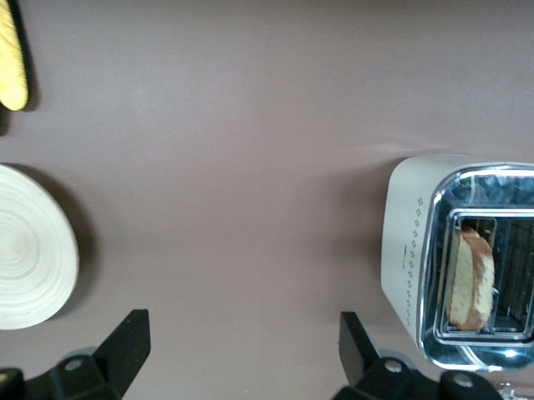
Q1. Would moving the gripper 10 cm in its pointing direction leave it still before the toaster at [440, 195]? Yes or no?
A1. Yes.

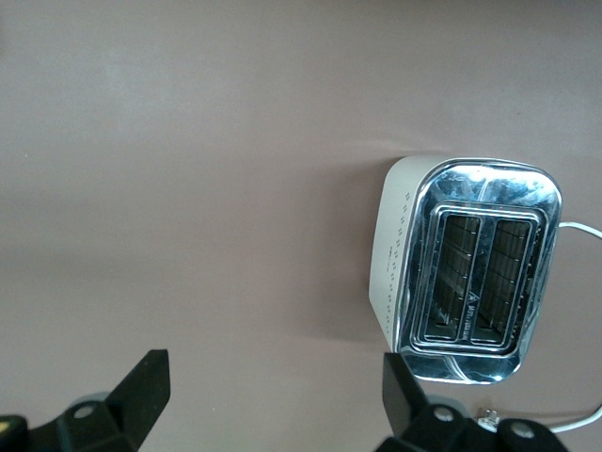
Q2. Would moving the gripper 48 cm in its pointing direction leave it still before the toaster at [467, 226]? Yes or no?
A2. No.

